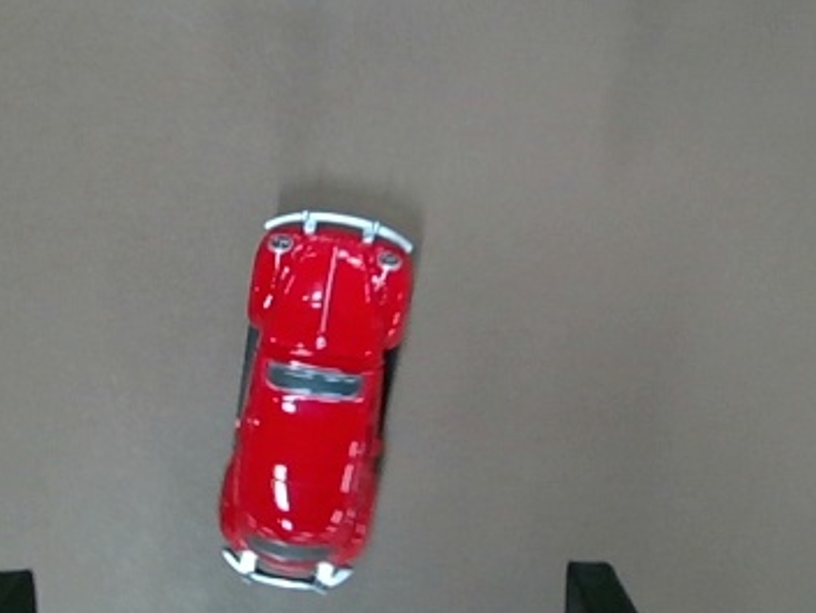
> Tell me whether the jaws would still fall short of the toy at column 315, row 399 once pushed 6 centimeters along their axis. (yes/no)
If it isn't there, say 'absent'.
yes
